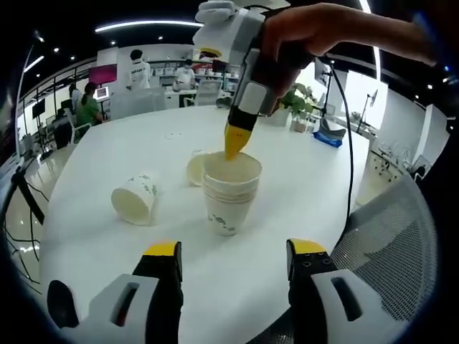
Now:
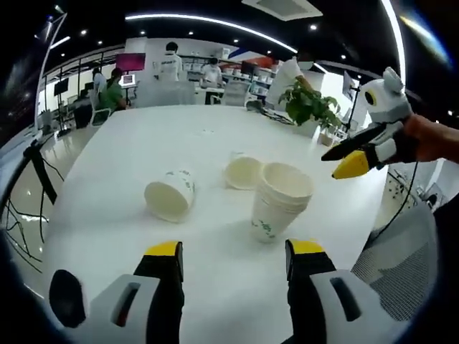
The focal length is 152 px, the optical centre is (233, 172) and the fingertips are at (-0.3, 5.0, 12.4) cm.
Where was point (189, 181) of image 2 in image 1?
[147, 184]
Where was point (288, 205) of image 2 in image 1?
[230, 195]
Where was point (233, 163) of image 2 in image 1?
[190, 161]
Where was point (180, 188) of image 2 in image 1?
[139, 192]
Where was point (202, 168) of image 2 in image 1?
[168, 171]
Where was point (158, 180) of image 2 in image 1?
[120, 187]
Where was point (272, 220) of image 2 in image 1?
[221, 212]
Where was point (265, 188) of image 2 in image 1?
[205, 182]
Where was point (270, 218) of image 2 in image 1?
[219, 210]
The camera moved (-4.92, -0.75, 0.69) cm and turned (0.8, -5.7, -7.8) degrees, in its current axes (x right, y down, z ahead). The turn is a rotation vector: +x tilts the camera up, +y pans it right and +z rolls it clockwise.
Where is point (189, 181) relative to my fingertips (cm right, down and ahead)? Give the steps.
Match in image 1: (147, 184)
Lens distortion: too large to triangulate
Depth ≈ 22.0 cm
Right of the camera ≈ -6.6 cm
Down from the camera ≈ 1.3 cm
From the fingertips = (right, down, depth) - fingertips = (-6.6, 1.3, 22.0) - (-0.3, 5.0, 12.4) = (-6.3, -3.7, 9.6) cm
Would the fingertips close on that exact spot? no
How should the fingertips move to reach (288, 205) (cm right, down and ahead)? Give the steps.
Match in image 1: (230, 195)
Lens distortion: too large to triangulate
Depth ≈ 15.6 cm
Right of the camera ≈ 6.0 cm
Down from the camera ≈ 3.6 cm
From the fingertips = (right, down, depth) - fingertips = (6.0, 3.6, 15.6) - (-0.3, 5.0, 12.4) = (6.3, -1.4, 3.2) cm
Would the fingertips close on that exact spot? no
